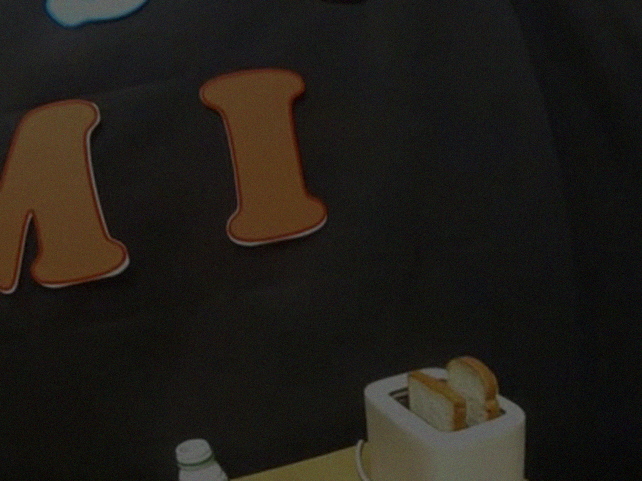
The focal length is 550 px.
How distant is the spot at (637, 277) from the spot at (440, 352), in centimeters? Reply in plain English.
Roughly 39.4 cm in a straight line.

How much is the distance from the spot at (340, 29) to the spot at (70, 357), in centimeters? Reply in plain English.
I'd say 76.3 cm.

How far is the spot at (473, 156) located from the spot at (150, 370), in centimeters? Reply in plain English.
Approximately 69.2 cm.

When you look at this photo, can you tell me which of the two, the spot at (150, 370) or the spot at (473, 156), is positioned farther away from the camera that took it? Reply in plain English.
I think the spot at (473, 156).

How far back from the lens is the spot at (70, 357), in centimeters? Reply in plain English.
About 72.8 cm.

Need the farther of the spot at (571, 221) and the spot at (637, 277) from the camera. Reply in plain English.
the spot at (571, 221)

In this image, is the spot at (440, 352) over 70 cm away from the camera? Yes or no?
yes

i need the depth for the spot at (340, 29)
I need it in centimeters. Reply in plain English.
Approximately 85.0 cm.

